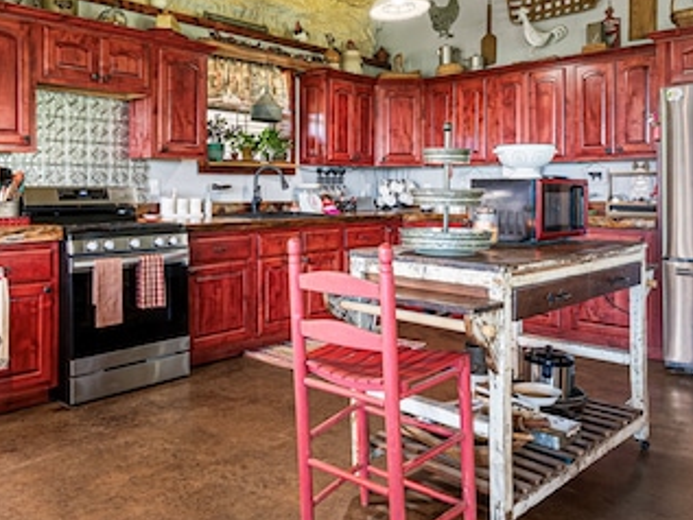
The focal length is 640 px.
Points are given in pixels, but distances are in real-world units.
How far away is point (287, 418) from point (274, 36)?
3609 millimetres

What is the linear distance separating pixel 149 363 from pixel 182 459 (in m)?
1.15

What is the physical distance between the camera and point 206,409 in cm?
369

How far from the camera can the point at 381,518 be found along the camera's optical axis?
8.38 ft

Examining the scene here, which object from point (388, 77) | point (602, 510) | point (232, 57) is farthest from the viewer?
point (388, 77)

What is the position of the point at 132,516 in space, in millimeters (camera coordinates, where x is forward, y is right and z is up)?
(2508, -821, -961)

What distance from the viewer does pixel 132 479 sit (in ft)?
9.23

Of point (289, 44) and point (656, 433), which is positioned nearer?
point (656, 433)

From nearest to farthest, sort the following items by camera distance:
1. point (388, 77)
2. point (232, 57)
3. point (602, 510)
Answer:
1. point (602, 510)
2. point (232, 57)
3. point (388, 77)

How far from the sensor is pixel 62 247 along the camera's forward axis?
3.64m

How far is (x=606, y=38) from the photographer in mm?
5398

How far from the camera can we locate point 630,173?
545 cm

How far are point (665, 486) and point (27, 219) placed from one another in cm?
351

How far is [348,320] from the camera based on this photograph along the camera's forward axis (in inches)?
103

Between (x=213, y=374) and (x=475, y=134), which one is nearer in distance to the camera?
(x=213, y=374)

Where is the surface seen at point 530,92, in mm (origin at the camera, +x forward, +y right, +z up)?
(5693, 1611, 1500)

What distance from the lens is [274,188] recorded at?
19.3 feet

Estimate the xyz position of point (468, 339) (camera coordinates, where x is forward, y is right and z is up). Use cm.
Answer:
(219, 39, -25)

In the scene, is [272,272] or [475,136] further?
[475,136]

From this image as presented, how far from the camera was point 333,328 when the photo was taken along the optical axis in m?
2.08

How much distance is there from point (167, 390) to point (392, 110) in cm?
370

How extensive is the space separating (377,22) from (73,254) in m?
4.64

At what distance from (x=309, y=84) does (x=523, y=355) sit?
139 inches
